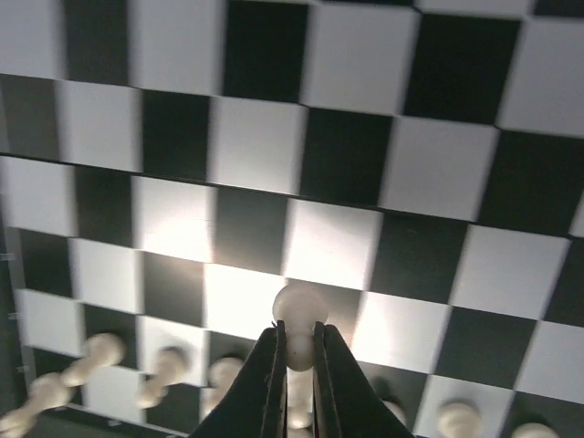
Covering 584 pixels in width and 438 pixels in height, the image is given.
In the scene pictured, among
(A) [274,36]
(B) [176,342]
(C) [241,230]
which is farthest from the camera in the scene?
(B) [176,342]

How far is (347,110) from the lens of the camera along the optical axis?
119mm

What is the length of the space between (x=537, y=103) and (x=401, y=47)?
4.5 centimetres

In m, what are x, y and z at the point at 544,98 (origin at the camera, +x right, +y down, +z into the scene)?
(0.078, -0.037, 0.108)

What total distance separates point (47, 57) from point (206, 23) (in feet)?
0.213

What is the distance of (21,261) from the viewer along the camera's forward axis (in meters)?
0.163

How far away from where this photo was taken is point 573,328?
0.126 m

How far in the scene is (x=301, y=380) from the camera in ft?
0.481

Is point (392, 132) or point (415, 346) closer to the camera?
point (392, 132)

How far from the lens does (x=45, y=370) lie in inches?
7.09

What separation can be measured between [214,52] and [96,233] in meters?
0.090

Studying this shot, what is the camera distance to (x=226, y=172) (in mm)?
132

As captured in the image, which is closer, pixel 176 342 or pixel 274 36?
pixel 274 36

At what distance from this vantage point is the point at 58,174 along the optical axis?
14.7 cm

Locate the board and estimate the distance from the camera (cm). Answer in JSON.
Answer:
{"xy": [247, 147], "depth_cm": 12.8}

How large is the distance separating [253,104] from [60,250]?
0.109 metres

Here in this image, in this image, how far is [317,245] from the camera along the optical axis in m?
0.134

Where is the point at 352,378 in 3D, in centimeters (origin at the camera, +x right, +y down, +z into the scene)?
(1.1, 2.8, 6.3)
